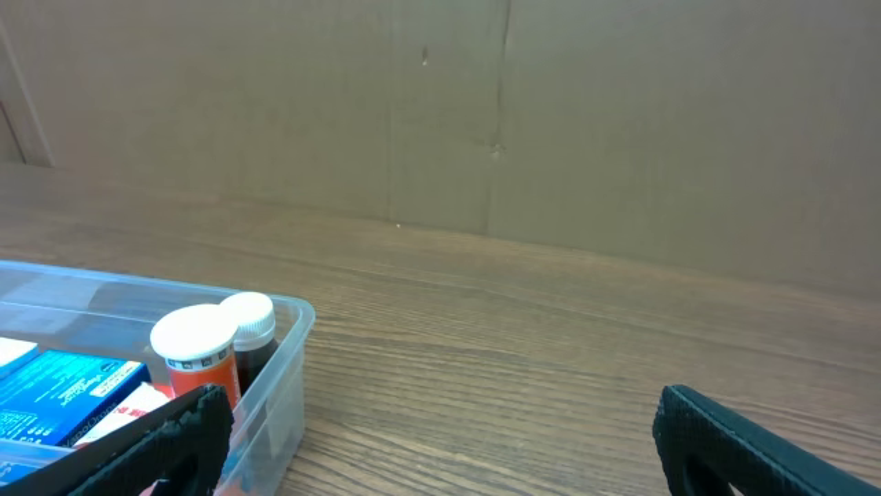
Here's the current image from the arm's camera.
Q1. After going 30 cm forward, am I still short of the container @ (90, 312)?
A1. nope

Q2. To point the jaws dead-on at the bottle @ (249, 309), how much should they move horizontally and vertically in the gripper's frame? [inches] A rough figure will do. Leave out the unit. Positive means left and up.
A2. [4, -3]

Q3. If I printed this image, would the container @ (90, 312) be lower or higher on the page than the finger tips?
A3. higher

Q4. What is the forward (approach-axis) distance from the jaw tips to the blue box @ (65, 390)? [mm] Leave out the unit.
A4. 157

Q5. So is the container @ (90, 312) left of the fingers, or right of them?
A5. left

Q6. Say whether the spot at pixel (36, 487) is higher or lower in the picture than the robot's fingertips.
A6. lower

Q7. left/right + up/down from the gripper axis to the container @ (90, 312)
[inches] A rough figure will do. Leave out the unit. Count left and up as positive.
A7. [10, -4]

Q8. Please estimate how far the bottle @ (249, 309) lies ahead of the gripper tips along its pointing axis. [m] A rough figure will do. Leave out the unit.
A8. 0.14

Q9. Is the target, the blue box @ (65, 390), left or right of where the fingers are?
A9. left

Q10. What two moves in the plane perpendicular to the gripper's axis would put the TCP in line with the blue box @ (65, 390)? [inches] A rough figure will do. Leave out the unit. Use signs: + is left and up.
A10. [10, -6]

